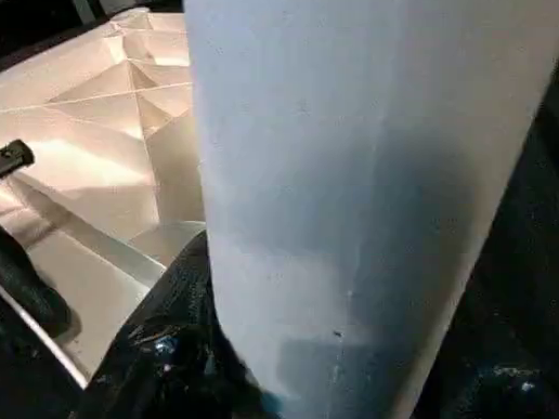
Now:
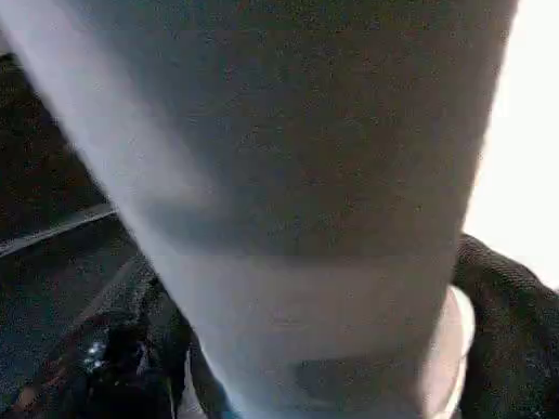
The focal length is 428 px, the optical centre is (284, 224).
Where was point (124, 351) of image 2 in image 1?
on the gripper
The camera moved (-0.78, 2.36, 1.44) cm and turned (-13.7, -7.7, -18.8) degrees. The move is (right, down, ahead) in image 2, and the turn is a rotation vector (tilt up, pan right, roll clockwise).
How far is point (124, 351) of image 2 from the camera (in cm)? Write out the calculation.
Same point in image 1: it moves with the camera, so can't triangulate
Estimated depth: about 7.0 cm
